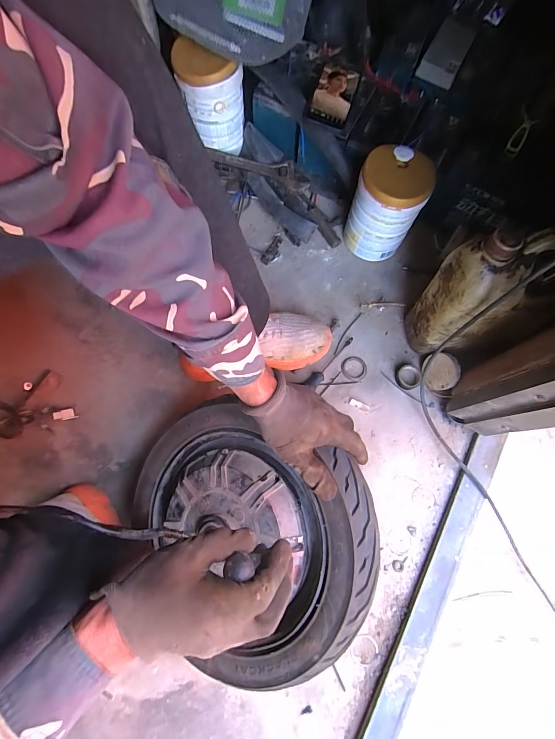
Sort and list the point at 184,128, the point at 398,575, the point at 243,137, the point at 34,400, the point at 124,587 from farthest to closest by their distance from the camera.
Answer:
1. the point at 243,137
2. the point at 34,400
3. the point at 398,575
4. the point at 184,128
5. the point at 124,587

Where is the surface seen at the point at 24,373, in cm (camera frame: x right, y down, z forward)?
(-46.3, 0.9, 64.3)

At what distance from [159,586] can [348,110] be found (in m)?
0.813

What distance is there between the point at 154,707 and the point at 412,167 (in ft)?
3.135

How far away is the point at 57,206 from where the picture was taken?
22.4 cm

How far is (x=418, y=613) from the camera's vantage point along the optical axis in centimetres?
53.1

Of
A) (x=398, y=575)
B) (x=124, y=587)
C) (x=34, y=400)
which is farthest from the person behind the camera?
(x=34, y=400)

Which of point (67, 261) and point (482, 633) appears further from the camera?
point (482, 633)

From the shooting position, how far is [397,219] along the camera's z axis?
613 millimetres

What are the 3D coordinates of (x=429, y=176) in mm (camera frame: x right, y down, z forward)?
(256, -322, 582)

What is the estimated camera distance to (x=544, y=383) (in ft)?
1.303

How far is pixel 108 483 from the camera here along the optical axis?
594 mm

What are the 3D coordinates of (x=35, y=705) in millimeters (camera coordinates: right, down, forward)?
(-168, 235, 237)

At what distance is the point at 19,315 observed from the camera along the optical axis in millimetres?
676

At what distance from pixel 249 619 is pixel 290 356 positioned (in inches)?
16.39

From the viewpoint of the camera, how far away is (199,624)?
257mm

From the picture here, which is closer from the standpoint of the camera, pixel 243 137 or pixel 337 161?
pixel 337 161

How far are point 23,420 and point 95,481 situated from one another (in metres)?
0.149

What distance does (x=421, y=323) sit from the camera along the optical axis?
24.17 inches

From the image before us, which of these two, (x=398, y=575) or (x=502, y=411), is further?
(x=398, y=575)

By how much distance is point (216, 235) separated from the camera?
0.411 m

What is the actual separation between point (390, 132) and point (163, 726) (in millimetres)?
1084

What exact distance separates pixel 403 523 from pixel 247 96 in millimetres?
890
